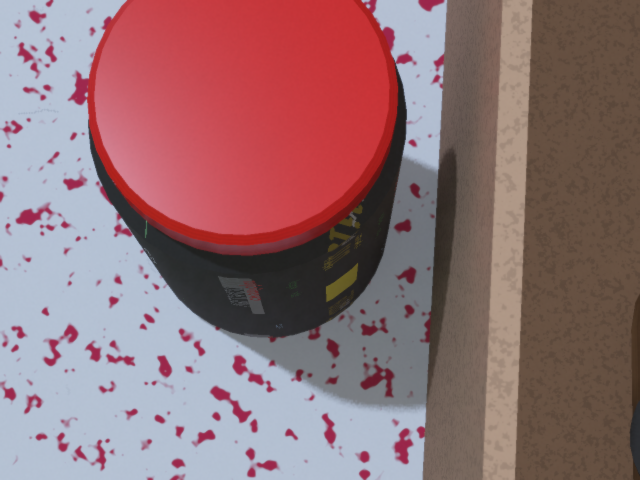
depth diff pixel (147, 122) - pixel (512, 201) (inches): 1.7
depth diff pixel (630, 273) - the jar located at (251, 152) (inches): 4.9
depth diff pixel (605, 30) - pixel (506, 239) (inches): 7.3
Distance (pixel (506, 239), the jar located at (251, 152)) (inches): 2.7
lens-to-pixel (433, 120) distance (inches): 17.0
